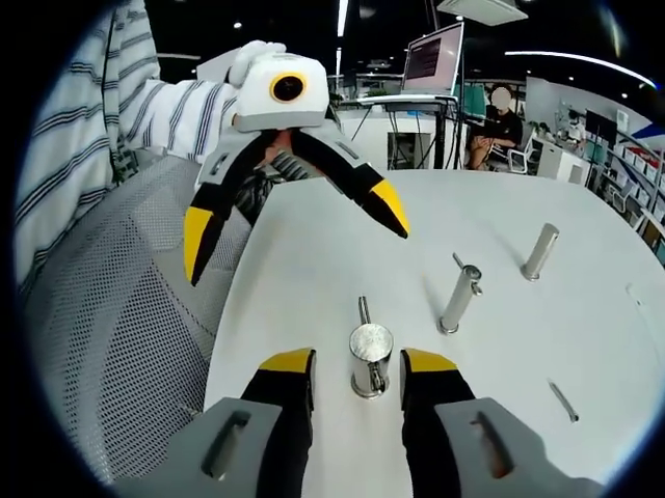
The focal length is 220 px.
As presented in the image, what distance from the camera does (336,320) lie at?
17.4 cm

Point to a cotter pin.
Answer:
[363,309]

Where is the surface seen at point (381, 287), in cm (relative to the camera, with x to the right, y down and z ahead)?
(3.3, 3.1, 19.7)

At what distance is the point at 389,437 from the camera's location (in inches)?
3.86

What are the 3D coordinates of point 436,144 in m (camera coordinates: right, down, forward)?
(0.318, -0.384, 0.658)

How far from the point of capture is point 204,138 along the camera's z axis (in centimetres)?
19.4

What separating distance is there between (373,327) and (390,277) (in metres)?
0.116

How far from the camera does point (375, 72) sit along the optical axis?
377.0 centimetres

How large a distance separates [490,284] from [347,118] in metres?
1.923

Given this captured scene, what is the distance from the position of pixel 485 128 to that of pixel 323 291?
2.297 meters

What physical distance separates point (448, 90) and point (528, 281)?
484 mm

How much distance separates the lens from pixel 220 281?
232 mm

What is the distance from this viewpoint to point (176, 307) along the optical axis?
165 millimetres

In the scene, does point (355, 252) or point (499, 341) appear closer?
point (499, 341)

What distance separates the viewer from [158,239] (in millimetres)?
168

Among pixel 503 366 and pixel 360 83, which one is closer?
pixel 503 366

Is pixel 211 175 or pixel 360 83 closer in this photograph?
pixel 211 175

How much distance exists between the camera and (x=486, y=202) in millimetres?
316
